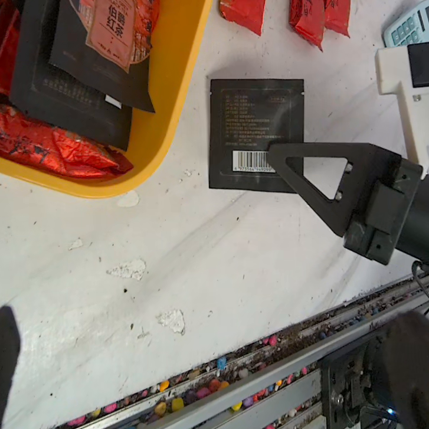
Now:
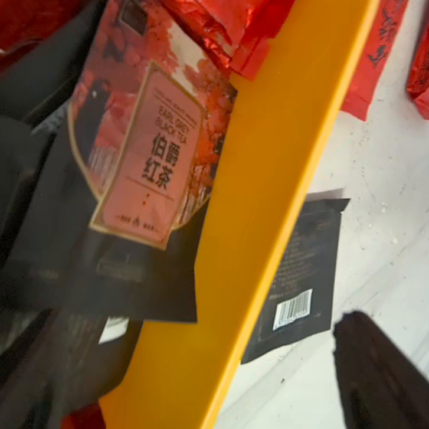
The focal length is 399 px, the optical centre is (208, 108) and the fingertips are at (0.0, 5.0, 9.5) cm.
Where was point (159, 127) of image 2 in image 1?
[110, 2]
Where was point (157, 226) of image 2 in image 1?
[120, 57]
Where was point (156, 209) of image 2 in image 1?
[118, 47]
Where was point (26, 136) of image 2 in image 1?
out of view
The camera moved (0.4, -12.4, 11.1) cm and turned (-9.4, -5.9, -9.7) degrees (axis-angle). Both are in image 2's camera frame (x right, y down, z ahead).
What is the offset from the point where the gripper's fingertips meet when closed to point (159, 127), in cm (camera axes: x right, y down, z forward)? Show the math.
Match in image 1: (110, 2)
Lens distortion: small
Corrected for the turn = (110, 2) rotated by (9.4, 5.9, 9.7) degrees = (173, -82)
Parallax in y = -82 - 127 = -209 px
Pixels from centre = -82 - 108 = -190 px
Depth = (focal length * move down - pixels from centre * move ahead) / parallax = (399 * (-12.4) - (-190) * 11.1) / (-209) = (-4947.6 - (-2109)) / (-209) = -2838.6 / (-209) = 13.6 cm
Right of the camera = (x - centre x) * depth / focal length = (159 - 208) * 13.6 / 399 = -1.7 cm
Down from the camera = (y - centre y) * depth / focal length = (127 - 108) * 13.6 / 399 = 0.6 cm
From the fingertips = (right, down, depth) - fingertips = (-1.7, 0.6, 13.6) - (0.0, 5.0, 9.5) = (-1.7, -4.4, 4.1) cm
Is that point where the fingertips would close? no
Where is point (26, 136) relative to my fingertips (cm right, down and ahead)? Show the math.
Match in image 1: out of view, so can't triangulate
Depth: about 9.4 cm
Right of the camera = (x - centre x) * depth / focal length = (26 - 208) * 9.4 / 399 = -4.3 cm
Down from the camera = (y - centre y) * depth / focal length = (136 - 108) * 9.4 / 399 = 0.7 cm
From the fingertips = (right, down, depth) - fingertips = (-4.3, 0.7, 9.4) - (0.0, 5.0, 9.5) = (-4.3, -4.3, -0.1) cm
Is that point where the fingertips would close? no
